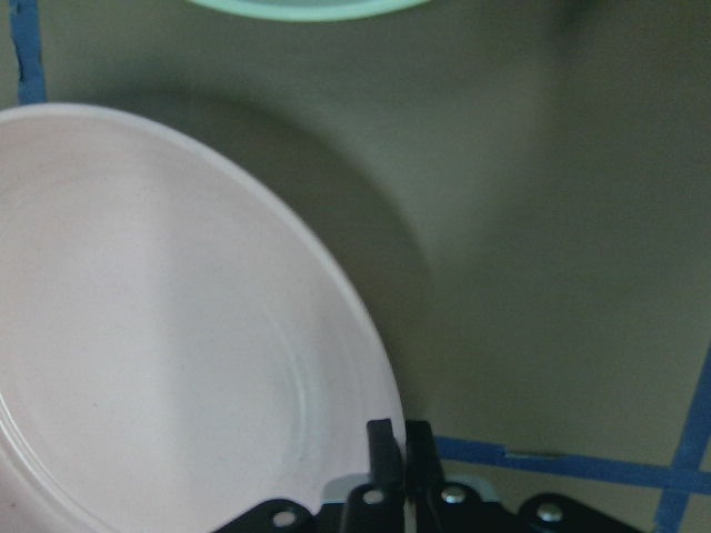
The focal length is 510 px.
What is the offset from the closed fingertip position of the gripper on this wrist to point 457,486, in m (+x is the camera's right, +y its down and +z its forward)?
(0.010, -0.009, -0.046)

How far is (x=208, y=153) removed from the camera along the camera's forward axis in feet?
0.518

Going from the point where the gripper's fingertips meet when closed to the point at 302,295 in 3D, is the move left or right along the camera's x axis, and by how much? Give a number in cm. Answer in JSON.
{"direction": "left", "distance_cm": 3.1}

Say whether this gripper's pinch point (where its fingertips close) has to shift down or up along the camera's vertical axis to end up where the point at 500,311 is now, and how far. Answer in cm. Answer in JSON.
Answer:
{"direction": "up", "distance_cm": 4.2}

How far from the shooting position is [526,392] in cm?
19.5

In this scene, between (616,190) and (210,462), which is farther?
(210,462)

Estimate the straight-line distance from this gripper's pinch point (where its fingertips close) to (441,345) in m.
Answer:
0.048

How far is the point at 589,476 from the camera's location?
20.0 centimetres

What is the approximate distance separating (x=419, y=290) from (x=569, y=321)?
0.180 ft

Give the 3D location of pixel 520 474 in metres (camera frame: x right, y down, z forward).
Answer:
(0.064, 0.083, 0.204)

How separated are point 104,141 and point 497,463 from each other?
0.603 ft

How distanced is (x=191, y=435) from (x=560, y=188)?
6.54 inches

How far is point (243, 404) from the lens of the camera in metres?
0.196

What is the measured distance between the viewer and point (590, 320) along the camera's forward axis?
0.604 feet

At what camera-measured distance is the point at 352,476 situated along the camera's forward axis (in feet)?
0.610

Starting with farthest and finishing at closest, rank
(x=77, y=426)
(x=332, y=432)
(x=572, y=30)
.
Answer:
(x=77, y=426) → (x=332, y=432) → (x=572, y=30)

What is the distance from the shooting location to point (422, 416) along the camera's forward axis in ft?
0.666

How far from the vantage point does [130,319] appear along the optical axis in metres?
0.195

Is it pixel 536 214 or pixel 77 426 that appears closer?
pixel 536 214

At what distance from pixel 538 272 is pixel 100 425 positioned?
0.601 ft

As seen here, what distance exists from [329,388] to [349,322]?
0.095 feet

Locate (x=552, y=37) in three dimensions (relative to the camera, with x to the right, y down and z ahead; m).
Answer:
(0.060, -0.072, 0.161)

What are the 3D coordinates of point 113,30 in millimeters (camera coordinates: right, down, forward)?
(-86, -82, 178)

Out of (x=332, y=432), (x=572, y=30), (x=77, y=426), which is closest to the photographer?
(x=572, y=30)

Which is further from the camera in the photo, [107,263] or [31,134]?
[107,263]

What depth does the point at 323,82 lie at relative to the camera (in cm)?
17.4

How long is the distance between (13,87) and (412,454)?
0.190 m
